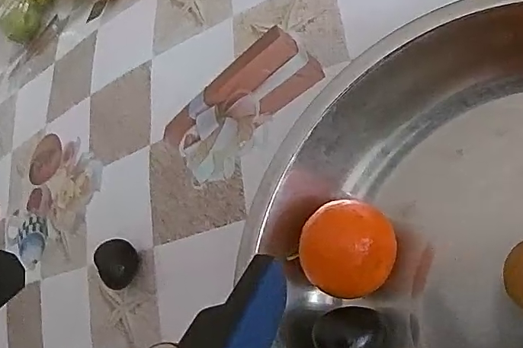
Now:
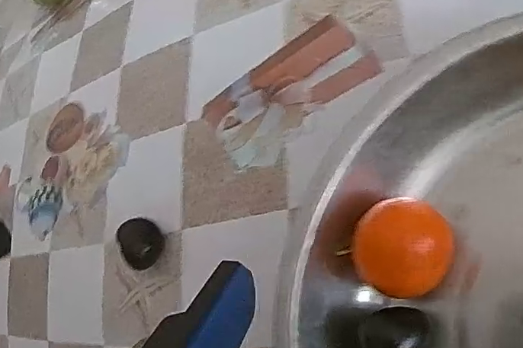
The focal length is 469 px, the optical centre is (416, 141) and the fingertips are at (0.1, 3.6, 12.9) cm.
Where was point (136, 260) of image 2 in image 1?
[113, 280]
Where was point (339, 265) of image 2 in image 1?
[291, 270]
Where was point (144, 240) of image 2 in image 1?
[119, 260]
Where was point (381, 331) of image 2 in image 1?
[333, 331]
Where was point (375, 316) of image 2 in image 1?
[326, 317]
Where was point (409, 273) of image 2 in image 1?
[352, 274]
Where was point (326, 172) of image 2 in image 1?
[271, 181]
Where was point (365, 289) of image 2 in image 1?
[315, 292]
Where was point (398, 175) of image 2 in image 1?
[340, 178]
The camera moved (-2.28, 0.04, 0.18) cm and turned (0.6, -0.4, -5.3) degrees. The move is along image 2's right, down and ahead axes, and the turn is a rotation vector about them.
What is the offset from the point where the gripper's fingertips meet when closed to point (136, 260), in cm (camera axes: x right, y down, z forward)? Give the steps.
Same point in image 1: (113, 280)
Lens distortion: too large to triangulate
Depth by eye ≈ 19.9 cm
Right of the camera ≈ -14.0 cm
Down from the camera ≈ 5.9 cm
From the fingertips = (right, down, depth) - fingertips = (-14.0, 5.9, 19.9) - (0.1, 3.6, 12.9) = (-14.1, 2.3, 7.0) cm
Would the fingertips close on that exact spot? no
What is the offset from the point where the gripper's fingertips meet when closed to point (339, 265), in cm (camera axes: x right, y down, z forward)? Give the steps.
Same point in image 1: (291, 270)
Lens distortion: too large to triangulate
Depth by eye ≈ 17.0 cm
Right of the camera ≈ -2.9 cm
Down from the camera ≈ 4.6 cm
From the fingertips = (right, down, depth) - fingertips = (-2.9, 4.6, 17.0) - (0.1, 3.6, 12.9) = (-3.0, 1.0, 4.1) cm
Would the fingertips close on that exact spot? no
